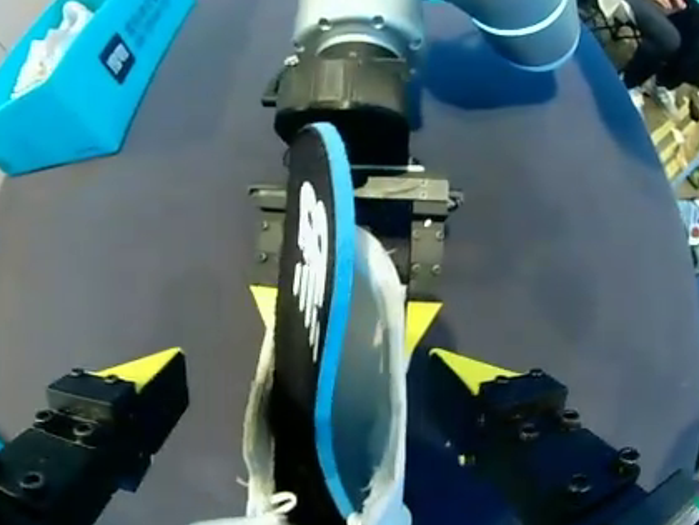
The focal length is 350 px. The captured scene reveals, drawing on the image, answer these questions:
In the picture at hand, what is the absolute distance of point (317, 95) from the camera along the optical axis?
14.0 centimetres

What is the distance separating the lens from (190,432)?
24.0 centimetres

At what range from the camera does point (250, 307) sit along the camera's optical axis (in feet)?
0.89

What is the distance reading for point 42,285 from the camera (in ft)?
0.98

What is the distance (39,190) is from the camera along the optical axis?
353mm

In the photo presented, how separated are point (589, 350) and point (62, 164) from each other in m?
0.65

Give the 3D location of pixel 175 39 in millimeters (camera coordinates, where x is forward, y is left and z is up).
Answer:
(421, 267, 347)

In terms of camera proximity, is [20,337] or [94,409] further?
[20,337]

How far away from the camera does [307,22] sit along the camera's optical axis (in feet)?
0.61

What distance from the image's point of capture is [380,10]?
175mm

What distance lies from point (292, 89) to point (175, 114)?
0.29 meters

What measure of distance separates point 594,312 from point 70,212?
557 mm

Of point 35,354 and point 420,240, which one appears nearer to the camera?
point 420,240

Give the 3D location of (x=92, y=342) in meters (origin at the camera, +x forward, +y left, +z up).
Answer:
(0.272, 0.246, -0.087)

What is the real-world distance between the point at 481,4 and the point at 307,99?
17.2 cm

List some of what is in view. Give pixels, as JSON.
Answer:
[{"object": "blue insole", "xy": [315, 312]}]

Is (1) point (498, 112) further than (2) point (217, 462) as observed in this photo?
Yes

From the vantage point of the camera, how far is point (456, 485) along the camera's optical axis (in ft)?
0.69
